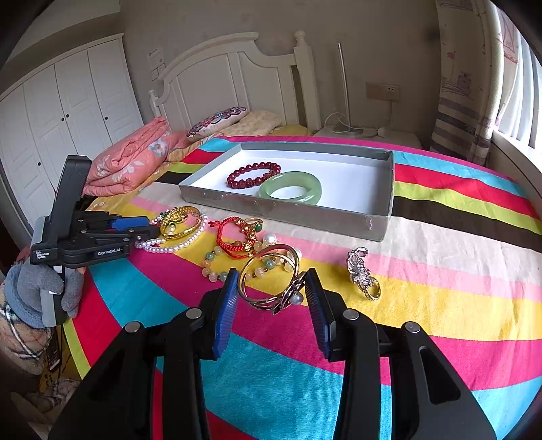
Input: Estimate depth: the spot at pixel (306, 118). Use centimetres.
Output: That's 103.7 cm.
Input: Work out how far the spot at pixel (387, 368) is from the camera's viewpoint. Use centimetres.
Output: The camera is 9.8 cm from the spot at pixel (387, 368).
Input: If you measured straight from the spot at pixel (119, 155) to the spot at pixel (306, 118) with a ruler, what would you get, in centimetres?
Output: About 104.9 cm apart.
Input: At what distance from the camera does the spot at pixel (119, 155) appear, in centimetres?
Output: The depth is 85.5 cm.
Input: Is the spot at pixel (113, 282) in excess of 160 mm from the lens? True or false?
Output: True.
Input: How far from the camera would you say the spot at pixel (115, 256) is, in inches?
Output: Around 6.7 in.
